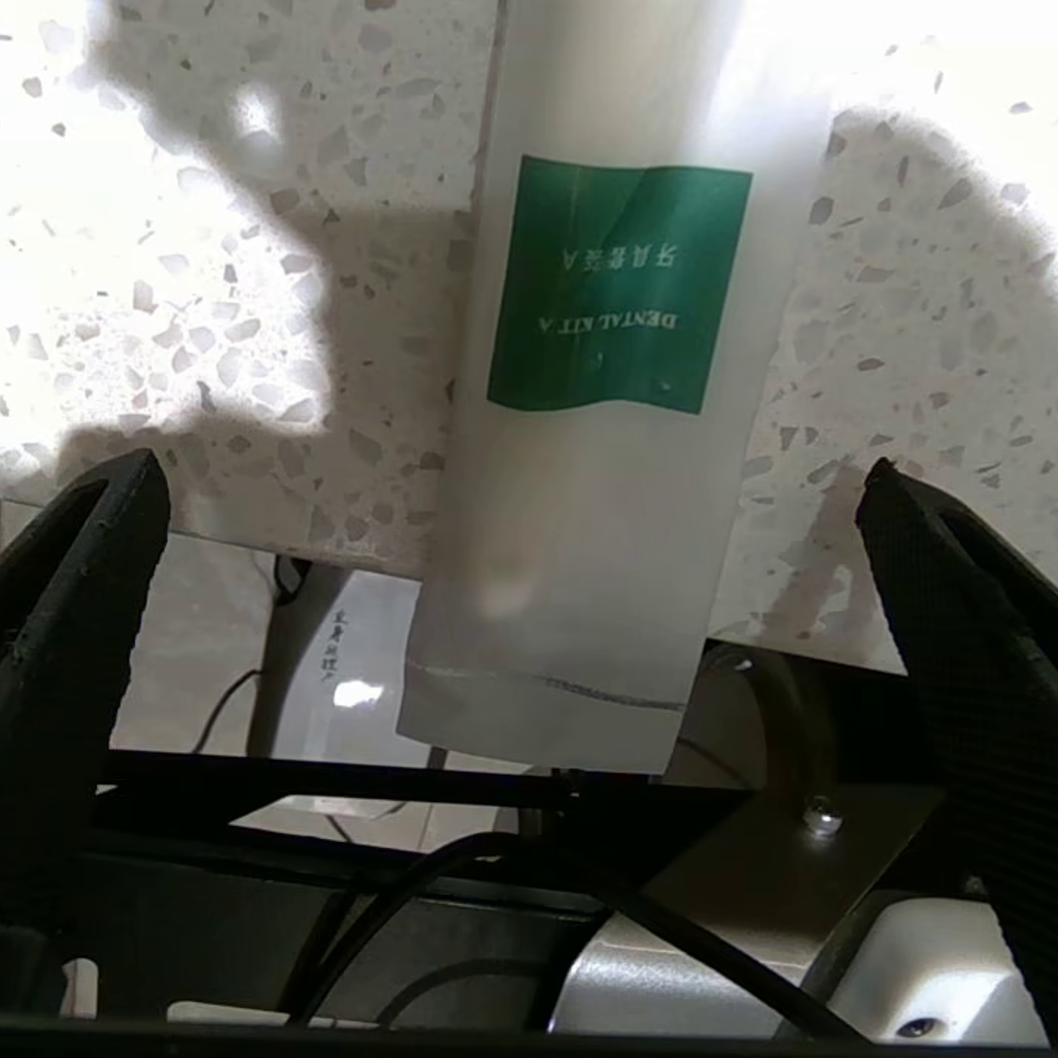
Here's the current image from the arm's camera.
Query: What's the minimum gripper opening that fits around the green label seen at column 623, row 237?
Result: around 2.7 centimeters
